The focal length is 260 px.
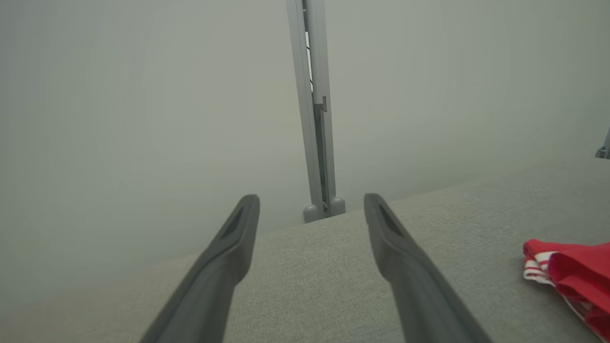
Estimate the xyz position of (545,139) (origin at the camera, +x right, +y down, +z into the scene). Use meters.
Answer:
(0.769, -0.103, 0.780)

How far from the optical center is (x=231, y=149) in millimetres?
597

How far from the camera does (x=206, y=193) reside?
0.621 metres

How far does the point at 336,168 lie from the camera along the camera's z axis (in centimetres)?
68.4

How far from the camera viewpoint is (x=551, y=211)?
1.048ft

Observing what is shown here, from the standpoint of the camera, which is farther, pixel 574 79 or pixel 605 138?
pixel 605 138

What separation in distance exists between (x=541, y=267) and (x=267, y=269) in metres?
0.275

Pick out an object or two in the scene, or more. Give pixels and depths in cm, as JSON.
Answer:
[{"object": "pale grey upright metal post", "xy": [319, 109], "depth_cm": 62.3}, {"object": "hazy plain wall", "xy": [106, 113], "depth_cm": 52.1}]

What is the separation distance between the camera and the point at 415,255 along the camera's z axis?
0.072 metres

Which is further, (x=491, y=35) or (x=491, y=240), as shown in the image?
(x=491, y=35)

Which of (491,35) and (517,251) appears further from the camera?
(491,35)

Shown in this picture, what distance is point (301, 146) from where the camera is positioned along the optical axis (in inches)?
24.86

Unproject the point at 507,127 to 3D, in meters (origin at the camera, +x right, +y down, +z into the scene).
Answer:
(0.600, -0.130, 0.736)

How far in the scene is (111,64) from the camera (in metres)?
0.495

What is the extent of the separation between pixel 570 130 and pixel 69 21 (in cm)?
132.4

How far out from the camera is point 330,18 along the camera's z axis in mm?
555

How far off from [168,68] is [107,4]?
0.448 ft

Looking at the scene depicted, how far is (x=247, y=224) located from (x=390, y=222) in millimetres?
48
